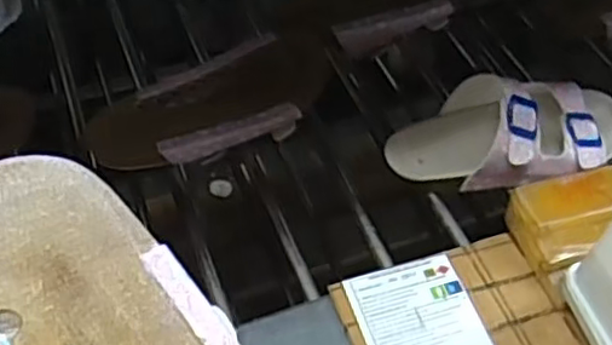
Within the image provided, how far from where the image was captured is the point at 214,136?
0.632 meters

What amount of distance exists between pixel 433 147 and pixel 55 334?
0.435m

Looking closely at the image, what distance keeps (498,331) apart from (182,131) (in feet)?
0.998

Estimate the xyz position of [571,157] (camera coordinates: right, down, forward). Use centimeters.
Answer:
(21.5, -1.2, 60.3)

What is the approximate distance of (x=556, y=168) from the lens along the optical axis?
600 millimetres

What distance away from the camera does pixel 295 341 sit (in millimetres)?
482

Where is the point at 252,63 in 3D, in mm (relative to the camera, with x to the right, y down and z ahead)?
(-48, -96, 668)

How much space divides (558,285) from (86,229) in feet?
1.079

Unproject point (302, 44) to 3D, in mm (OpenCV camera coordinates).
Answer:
(-3, -117, 686)

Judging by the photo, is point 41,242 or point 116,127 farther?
point 116,127

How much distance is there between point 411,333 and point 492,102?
0.228m

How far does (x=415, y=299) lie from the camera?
0.493m

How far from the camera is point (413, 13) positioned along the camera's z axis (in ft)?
2.402

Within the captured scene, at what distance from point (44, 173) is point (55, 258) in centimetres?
3.0

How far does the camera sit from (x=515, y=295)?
0.494m

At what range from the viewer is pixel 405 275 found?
0.506 meters

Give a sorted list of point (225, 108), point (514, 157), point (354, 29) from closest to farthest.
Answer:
point (514, 157) → point (225, 108) → point (354, 29)

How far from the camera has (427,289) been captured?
1.632 feet

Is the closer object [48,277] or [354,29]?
[48,277]

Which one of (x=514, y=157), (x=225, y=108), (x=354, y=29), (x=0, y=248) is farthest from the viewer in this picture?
(x=354, y=29)

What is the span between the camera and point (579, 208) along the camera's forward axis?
1.641ft

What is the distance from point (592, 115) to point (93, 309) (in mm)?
495

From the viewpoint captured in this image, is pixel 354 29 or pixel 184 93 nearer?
pixel 184 93
